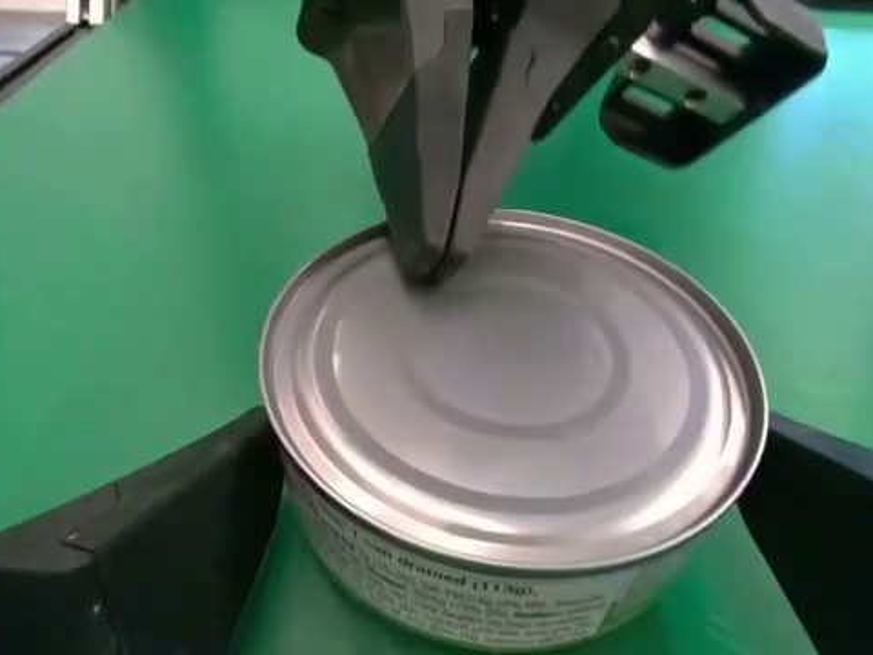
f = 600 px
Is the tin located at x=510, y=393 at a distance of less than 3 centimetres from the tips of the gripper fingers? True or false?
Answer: True.
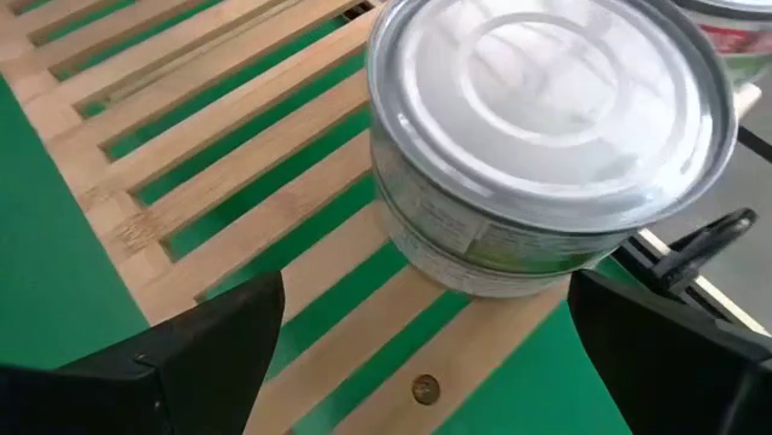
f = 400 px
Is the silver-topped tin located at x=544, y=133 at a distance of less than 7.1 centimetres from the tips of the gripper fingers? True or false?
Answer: True.
